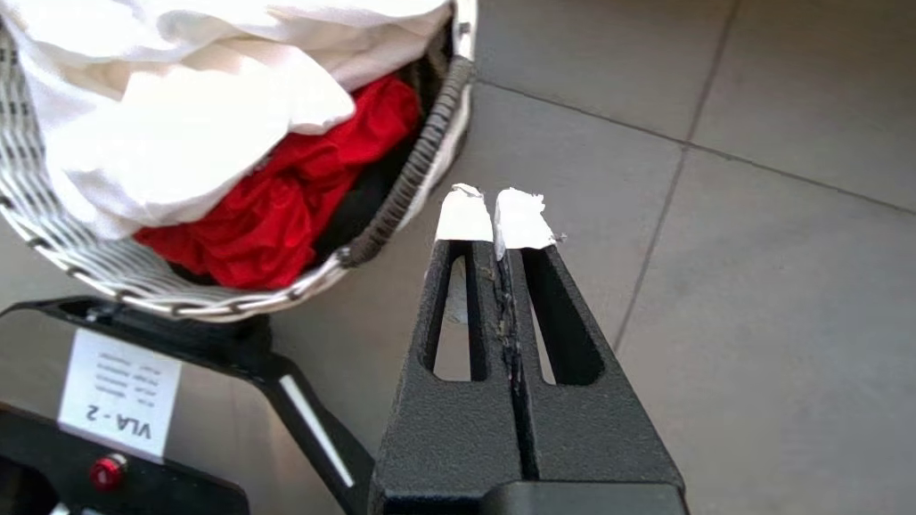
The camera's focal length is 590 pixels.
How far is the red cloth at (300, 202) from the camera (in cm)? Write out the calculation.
Real size ~ 17.8 cm
Edge pixels: (192, 272), (408, 133)
Apparent size = sqrt((408 - 192)**2 + (272 - 133)**2) = 257 px
Distance = focal length * real size / apparent size = 590 * 17.8 / 257 = 40.9 cm
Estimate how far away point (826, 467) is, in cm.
68.5
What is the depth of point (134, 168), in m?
0.316
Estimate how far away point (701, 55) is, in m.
0.670
